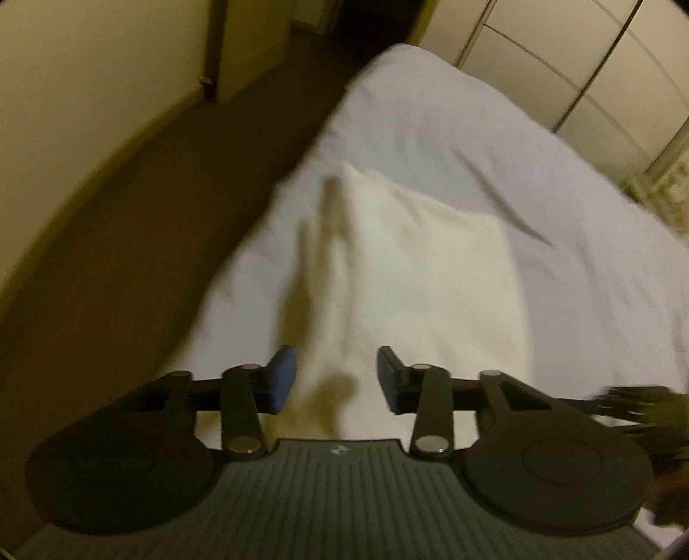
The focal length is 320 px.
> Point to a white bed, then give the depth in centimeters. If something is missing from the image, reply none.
[495, 142], 58 centimetres
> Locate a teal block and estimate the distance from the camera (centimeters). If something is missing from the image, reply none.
none
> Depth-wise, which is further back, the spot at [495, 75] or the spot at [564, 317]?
spot at [495, 75]
